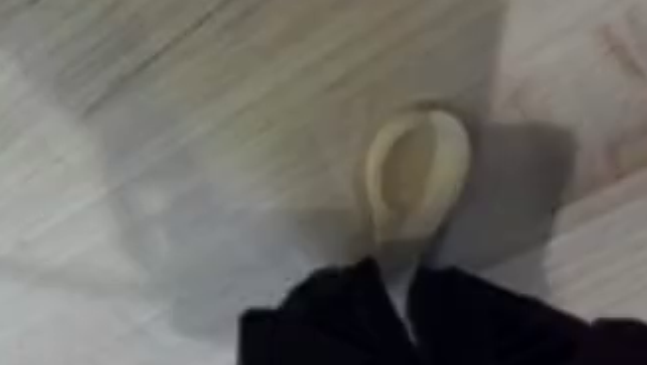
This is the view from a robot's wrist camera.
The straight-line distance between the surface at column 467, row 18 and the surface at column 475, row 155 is 4.1 centimeters.
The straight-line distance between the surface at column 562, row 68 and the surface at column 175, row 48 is 9.4 centimeters.
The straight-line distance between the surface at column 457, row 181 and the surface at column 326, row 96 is 4.9 centimeters.
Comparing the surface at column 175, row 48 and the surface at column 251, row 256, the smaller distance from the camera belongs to the surface at column 175, row 48.
